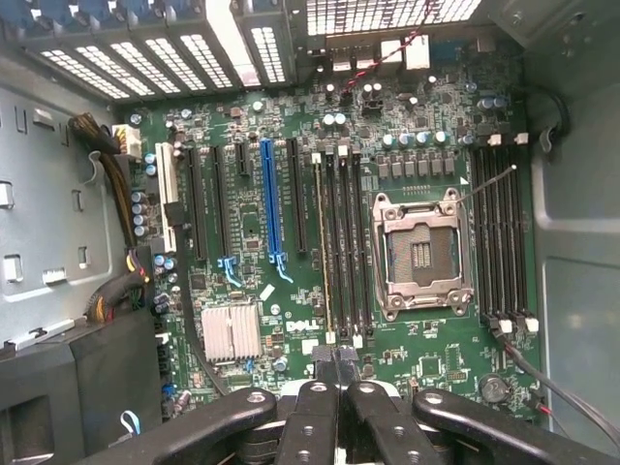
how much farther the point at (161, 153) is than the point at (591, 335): 0.046 metres.
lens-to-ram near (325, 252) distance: 0.310 metres.
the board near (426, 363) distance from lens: 0.314 metres.
